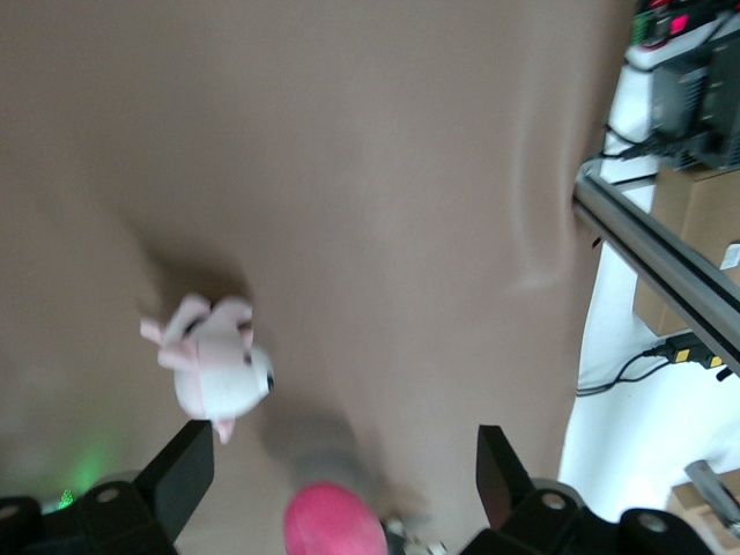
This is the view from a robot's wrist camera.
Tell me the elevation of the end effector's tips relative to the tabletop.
15.3 inches.

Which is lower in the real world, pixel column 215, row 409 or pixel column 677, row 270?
Pixel column 215, row 409.

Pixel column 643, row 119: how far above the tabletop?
0.0 inches.

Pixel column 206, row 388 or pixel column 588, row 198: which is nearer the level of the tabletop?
Pixel column 588, row 198.

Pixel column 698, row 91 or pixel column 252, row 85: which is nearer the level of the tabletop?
Pixel column 252, row 85.

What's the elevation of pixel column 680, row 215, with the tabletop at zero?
1.8 inches.

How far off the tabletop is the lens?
18.7 inches.

